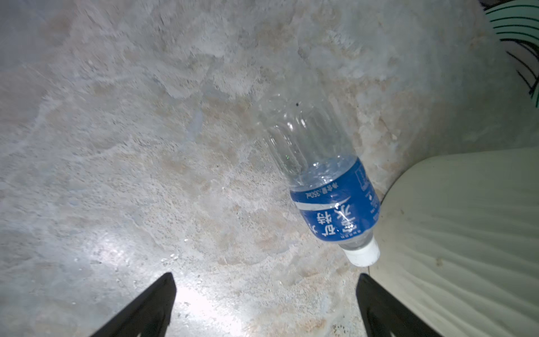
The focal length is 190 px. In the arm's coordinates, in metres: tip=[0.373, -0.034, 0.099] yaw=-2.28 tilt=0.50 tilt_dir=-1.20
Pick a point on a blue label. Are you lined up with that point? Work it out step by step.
Blue label: pixel (329, 187)
Spot straight below the gripper: (239, 227)
Gap right in the image ≈ 0.056 m
Gap up in the image ≈ 0.039 m
Image right, in the arm's axes = (cos(yaw), sin(yaw)) = (cos(-2.28), sin(-2.28)) = (-0.651, -0.759)
Image up, in the arm's axes = (-sin(yaw), cos(yaw)) = (0.759, -0.651)
Move = gap right × image right + gap up × image up = 0.056 × (-0.651, -0.759) + 0.039 × (0.759, -0.651) = (-0.007, -0.068) m
New position = tip + move = (0.373, -0.034) + (-0.007, -0.068) = (0.366, -0.102) m
Length of the move = √((-0.007)² + (-0.068)²) = 0.068 m
Lined up (within 0.02 m)? 0.068 ≥ 0.02, so no
